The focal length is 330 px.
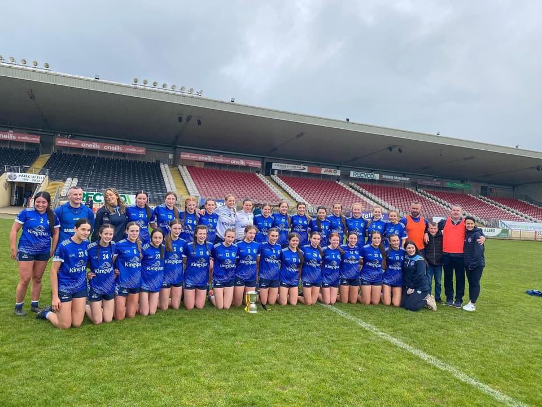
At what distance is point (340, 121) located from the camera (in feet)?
68.3

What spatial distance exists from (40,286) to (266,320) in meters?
3.11

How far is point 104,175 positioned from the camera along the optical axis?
23.8 metres

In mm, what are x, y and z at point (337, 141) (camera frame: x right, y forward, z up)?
(5026, 25062, 4644)

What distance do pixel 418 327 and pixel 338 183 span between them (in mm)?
29285

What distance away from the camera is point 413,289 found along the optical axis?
5.76 metres

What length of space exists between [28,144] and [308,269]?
28.8m

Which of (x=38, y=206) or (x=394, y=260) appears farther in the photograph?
(x=394, y=260)

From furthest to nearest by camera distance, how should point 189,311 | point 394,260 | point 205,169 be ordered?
point 205,169, point 394,260, point 189,311

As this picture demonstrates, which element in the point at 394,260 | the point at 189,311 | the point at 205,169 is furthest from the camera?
the point at 205,169

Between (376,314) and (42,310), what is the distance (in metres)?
4.73

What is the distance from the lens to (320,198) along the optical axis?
2892 centimetres

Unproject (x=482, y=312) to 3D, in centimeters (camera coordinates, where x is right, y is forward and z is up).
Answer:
(363, 572, -187)

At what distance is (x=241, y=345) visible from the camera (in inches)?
149

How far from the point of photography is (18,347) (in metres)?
3.45

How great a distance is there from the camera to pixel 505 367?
3.62 metres

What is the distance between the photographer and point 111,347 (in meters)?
3.57

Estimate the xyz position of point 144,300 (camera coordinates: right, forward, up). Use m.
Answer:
(-1.74, 4.59, -1.33)

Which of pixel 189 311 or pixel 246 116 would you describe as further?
pixel 246 116

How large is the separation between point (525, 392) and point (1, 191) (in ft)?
86.6

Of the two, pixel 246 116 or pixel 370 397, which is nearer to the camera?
pixel 370 397

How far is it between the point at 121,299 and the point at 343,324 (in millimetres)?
3054

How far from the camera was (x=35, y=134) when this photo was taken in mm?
25938
